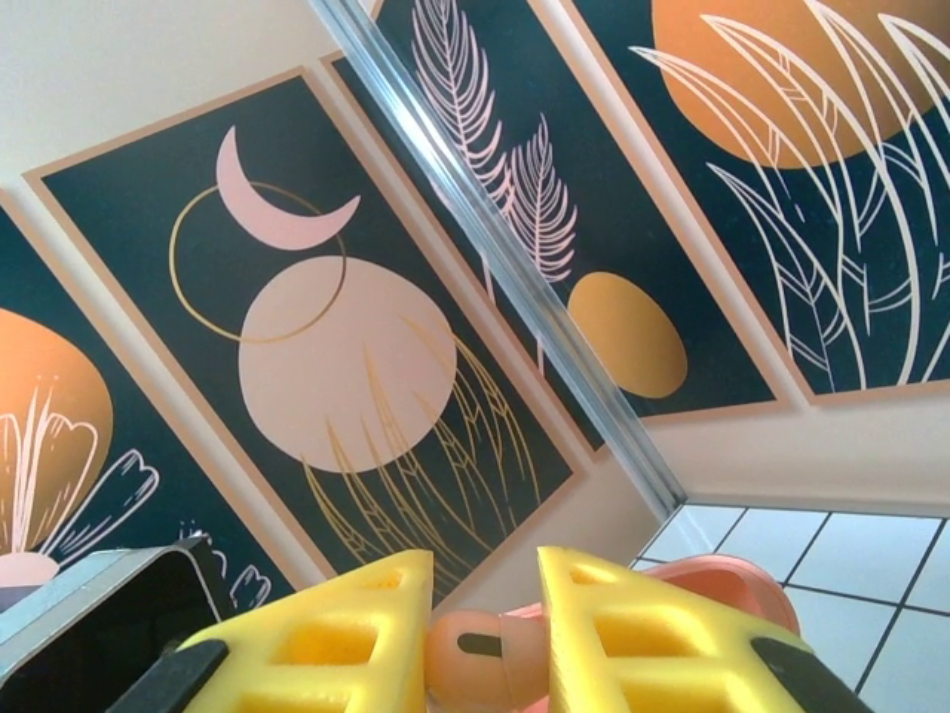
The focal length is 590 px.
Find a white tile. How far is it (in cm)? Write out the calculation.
Pixel: (866, 556)
Edge pixels: (813, 542), (918, 561)
Span in pixels = √((918 - 813)² + (561 - 542)²) = 107 px
Actual span ≈ 8.8 cm
Distance = focal length × actual span / span in pixels = 590 × 8.8 / 107 = 48.5 cm
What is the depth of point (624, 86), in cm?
52.7
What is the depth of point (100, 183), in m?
0.604
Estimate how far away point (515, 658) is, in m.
0.090
